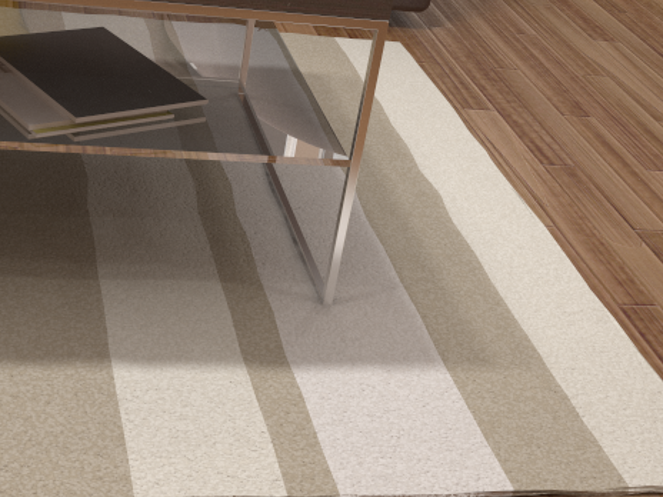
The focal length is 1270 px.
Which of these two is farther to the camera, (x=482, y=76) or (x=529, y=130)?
(x=482, y=76)

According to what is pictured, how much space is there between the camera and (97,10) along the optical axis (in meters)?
2.37

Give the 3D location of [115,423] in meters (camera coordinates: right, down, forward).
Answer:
(-0.29, 0.24, 1.72)

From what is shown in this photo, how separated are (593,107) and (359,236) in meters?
1.08

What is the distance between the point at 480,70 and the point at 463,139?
500 millimetres

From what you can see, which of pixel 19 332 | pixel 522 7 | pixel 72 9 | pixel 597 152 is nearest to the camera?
pixel 19 332

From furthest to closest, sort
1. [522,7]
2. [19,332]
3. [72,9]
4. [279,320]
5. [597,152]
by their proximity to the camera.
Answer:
[522,7], [597,152], [72,9], [279,320], [19,332]

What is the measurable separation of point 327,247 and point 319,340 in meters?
0.31

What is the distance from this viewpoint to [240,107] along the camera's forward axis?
208 cm

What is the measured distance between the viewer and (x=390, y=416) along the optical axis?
6.05 feet

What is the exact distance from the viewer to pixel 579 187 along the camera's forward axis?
8.88ft

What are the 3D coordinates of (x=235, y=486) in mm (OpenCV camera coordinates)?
(-125, 309, 1652)

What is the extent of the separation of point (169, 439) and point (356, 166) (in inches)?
20.8

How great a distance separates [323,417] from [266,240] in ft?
1.67

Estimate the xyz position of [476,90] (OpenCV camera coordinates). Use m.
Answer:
(0.36, -0.39, 3.12)

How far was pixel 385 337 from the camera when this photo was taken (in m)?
2.03

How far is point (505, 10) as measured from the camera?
375cm

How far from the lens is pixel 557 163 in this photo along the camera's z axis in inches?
110

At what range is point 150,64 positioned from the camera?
6.96ft

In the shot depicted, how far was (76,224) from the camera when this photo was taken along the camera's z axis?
7.17 feet

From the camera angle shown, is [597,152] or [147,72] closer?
[147,72]

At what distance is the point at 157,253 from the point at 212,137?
28cm

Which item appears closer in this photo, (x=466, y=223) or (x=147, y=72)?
(x=147, y=72)
